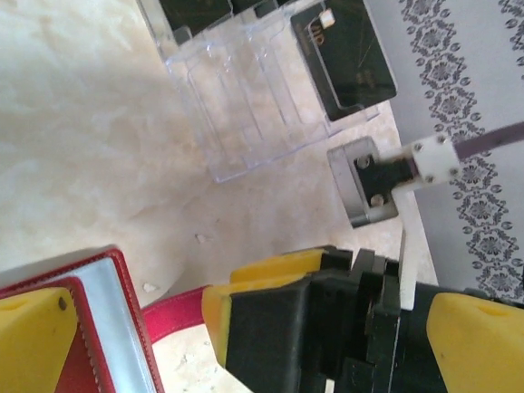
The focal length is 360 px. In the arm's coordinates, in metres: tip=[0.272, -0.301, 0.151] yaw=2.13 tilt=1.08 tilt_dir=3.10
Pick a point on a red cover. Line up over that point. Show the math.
Red cover: pixel (77, 358)
Where the gripper would land: (59, 308)
Error right in the image ≈ 0.010 m
Error up in the image ≈ -0.022 m
Image right, in the arm's axes = (cos(yaw), sin(yaw)) = (cos(2.13), sin(2.13)) = (-0.531, 0.848)
Image up, in the arm's axes = (-sin(yaw), cos(yaw)) = (-0.848, -0.531)
Move = error right * image right + error up * image up = 0.010 * (-0.531, 0.848) + (-0.022) * (-0.848, -0.531) = (0.013, 0.020) m
Target = tip + move = (0.272, -0.301) + (0.013, 0.020) = (0.285, -0.281) m
Distance to move = sqrt(0.013^2 + 0.020^2) = 0.024 m
Already lined up (within 0.02 m)? 0.024 >= 0.02, so no
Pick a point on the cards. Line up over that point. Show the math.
Cards: pixel (345, 49)
Where the gripper would land: (59, 308)
Error right in the image ≈ 0.133 m
Error up in the image ≈ 0.186 m
Image right, in the arm's axes = (cos(yaw), sin(yaw)) = (cos(2.13), sin(2.13)) = (-0.531, 0.848)
Image up, in the arm's axes = (-sin(yaw), cos(yaw)) = (-0.848, -0.531)
Move = error right * image right + error up * image up = 0.133 * (-0.531, 0.848) + 0.186 * (-0.848, -0.531) = (-0.228, 0.014) m
Target = tip + move = (0.272, -0.301) + (-0.228, 0.014) = (0.044, -0.287) m
Distance to move = sqrt((-0.228)^2 + 0.014^2) = 0.228 m
Already lined up (within 0.02 m)? 0.228 >= 0.02, so no
